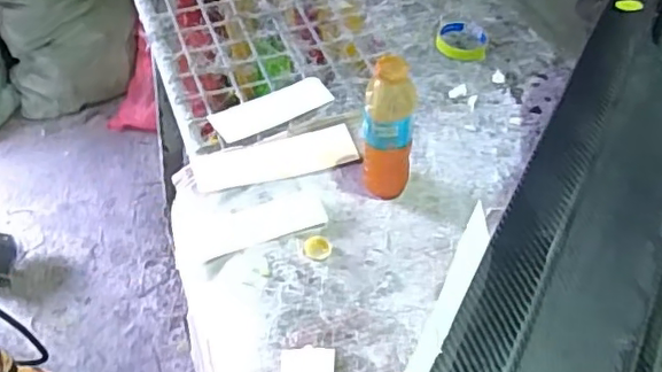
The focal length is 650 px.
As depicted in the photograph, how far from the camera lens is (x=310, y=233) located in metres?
0.821

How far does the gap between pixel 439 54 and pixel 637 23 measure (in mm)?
466

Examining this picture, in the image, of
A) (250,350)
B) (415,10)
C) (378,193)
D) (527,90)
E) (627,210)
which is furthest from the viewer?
(415,10)

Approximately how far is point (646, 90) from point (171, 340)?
125.7 cm

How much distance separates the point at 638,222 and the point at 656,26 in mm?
254

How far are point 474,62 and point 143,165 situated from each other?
4.062 ft

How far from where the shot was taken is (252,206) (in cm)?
84.6

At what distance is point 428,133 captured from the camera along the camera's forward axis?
941 millimetres

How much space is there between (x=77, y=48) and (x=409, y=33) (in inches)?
47.81

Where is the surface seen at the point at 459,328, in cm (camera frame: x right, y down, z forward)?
(8.1, 9.0, 40.9)

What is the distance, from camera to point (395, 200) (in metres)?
0.863

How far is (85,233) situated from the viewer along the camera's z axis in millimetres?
1764

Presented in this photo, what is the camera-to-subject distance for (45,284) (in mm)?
1686

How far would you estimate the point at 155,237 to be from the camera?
1.757m

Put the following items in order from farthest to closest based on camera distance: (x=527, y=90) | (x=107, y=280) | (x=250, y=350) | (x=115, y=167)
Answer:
(x=115, y=167) > (x=107, y=280) > (x=527, y=90) > (x=250, y=350)

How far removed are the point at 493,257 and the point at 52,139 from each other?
6.254ft

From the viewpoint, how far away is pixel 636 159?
53.2cm

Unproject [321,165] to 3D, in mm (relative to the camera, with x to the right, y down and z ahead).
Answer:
(-13, -28, 895)

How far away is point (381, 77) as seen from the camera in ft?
2.373

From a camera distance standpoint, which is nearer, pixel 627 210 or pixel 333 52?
pixel 627 210

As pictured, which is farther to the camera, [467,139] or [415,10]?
[415,10]

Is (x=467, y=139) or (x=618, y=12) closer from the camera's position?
(x=618, y=12)

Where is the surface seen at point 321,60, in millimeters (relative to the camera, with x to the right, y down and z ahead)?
(-16, -206, 1060)
